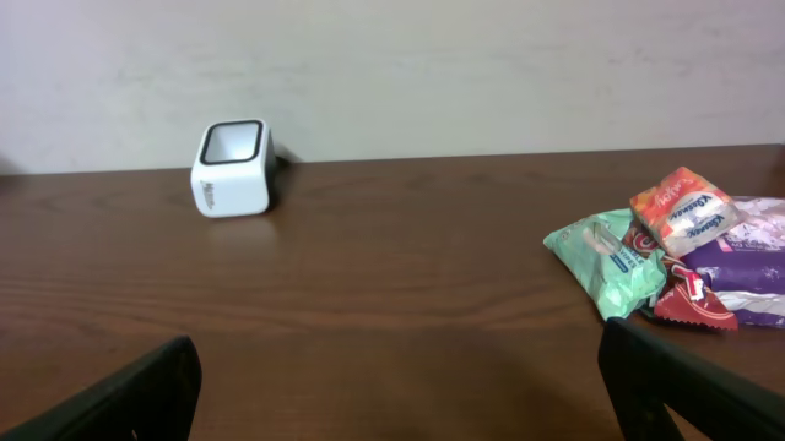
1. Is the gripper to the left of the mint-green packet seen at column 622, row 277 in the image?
yes
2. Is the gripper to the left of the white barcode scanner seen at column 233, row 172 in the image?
no
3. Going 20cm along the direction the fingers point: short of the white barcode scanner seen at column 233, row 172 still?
yes
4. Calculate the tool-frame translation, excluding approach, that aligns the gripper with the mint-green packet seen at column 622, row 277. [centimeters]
right by 17.7cm, down by 9.5cm
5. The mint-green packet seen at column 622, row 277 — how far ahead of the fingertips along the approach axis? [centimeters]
18.6cm
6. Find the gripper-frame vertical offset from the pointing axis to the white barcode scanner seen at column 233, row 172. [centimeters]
down by 7.2cm
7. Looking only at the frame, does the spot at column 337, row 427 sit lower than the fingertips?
yes
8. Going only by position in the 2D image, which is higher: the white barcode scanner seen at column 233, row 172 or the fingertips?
the white barcode scanner seen at column 233, row 172
